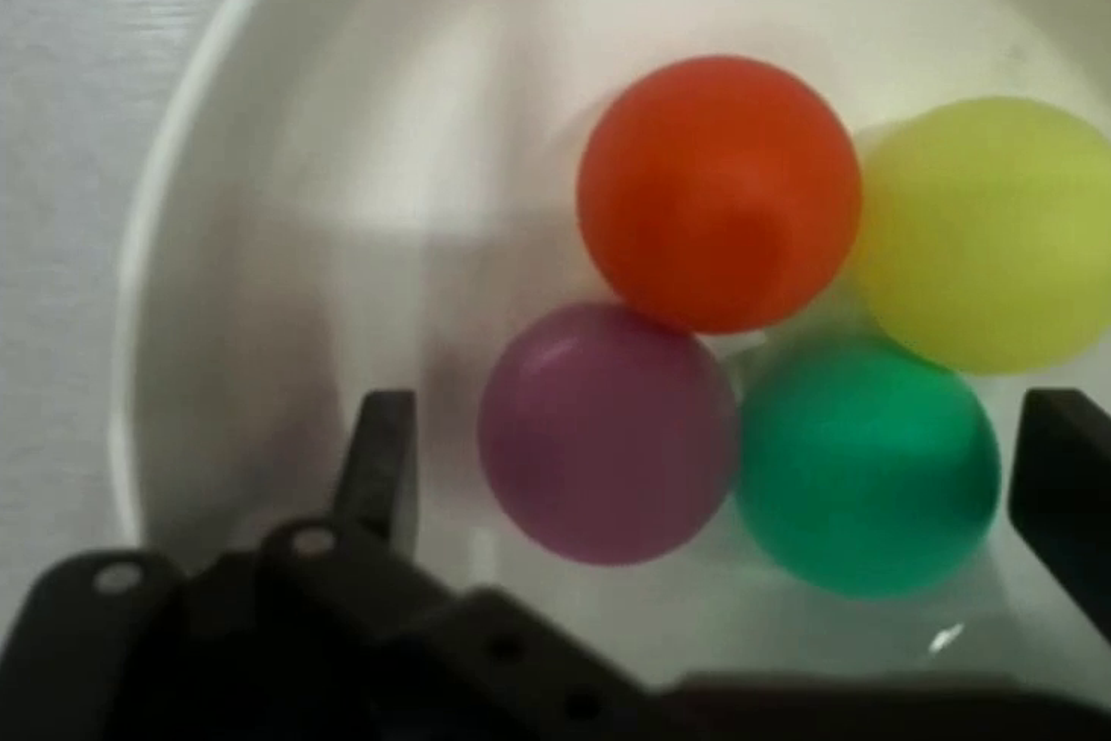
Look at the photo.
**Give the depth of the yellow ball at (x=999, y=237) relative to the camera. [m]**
Depth: 0.149 m.

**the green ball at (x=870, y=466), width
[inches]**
Around 1.5 in, I'd say.

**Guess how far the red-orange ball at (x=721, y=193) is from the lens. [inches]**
Depth: 5.7 in.

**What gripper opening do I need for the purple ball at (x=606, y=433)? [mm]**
Just about 40 mm.

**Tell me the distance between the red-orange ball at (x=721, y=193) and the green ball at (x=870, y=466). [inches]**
1.9 in

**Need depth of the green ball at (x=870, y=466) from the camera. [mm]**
The depth is 159 mm.

